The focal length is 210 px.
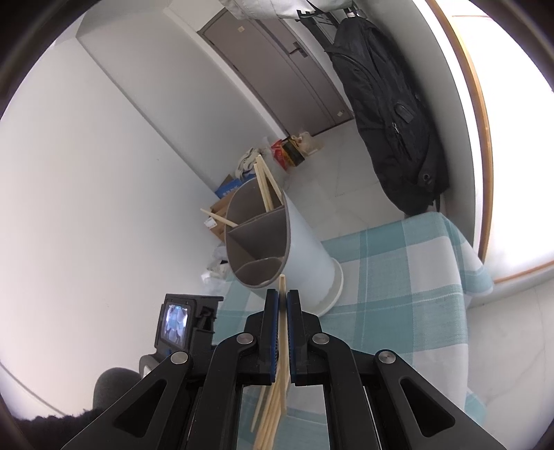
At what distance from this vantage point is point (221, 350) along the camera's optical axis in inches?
2.72

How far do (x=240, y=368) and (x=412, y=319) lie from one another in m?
0.208

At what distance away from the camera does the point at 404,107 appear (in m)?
0.271

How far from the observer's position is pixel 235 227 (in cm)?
28.0

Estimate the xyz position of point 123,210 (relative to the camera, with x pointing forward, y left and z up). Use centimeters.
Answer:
(89.0, 84.8, 16.1)

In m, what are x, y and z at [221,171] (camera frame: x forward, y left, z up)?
(1.567, 0.485, 0.540)

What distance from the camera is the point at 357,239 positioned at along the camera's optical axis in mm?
331

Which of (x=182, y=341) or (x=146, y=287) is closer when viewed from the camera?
(x=182, y=341)

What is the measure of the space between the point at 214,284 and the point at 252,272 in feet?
2.845

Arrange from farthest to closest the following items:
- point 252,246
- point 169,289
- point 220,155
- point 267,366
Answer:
point 220,155
point 169,289
point 252,246
point 267,366

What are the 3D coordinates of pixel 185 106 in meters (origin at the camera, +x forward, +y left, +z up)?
(1.347, 0.794, 1.092)

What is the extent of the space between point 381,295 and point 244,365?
22.2 cm

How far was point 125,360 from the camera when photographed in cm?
70.5

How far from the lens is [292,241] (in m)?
0.215

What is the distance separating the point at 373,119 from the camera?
307 mm

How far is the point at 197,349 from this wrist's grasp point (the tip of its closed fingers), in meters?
0.110

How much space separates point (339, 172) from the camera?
4.551 feet

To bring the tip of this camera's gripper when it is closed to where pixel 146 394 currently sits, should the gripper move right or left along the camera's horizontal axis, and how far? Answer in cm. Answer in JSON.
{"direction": "left", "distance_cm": 4.6}

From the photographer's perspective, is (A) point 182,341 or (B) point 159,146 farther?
(B) point 159,146

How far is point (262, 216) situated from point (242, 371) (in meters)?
0.196

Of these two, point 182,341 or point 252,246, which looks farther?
point 252,246

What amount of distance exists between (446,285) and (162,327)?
0.333 meters

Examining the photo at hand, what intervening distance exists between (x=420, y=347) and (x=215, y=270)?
1177 millimetres

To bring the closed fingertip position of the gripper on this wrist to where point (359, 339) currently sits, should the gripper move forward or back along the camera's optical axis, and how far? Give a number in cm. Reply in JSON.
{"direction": "forward", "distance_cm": 9.1}

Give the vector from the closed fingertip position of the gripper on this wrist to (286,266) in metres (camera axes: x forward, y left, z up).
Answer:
(0.087, -0.002, 0.010)

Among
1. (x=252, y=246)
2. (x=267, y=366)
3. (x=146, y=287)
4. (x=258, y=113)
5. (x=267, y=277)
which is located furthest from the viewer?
(x=258, y=113)

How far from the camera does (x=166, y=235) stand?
1081mm
